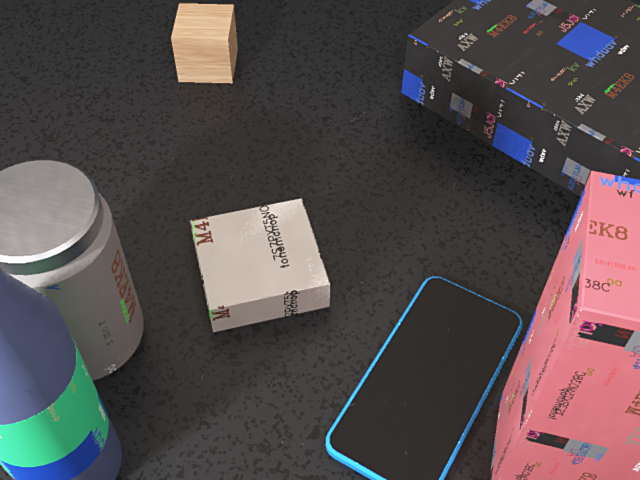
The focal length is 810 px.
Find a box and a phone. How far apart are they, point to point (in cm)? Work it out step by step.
Box: at (259, 264), depth ≈ 53.0 cm
Phone: at (425, 385), depth ≈ 49.9 cm
Offset across the image ≈ 12.8 cm
Depth offset = 53.0 − 49.9 = 3.1 cm
Straight-line distance = √(offset across the image² + depth offset²) = √(12.8² + 3.1²) = 13.2 cm
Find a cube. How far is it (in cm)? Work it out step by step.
Pixel: (205, 43)
Edge pixels: (172, 42), (236, 44)
Size in pixels = √((236 − 172)² + (44 − 42)²) = 64 px
True size ≈ 5.5 cm
Depth = focal length × true size / size in pixels = 810 × 5.5 / 64 = 69.6 cm
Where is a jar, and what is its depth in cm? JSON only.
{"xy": [71, 258], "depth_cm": 41.8}
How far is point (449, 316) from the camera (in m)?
0.53
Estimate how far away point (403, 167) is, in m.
0.62
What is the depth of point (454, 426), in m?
0.48
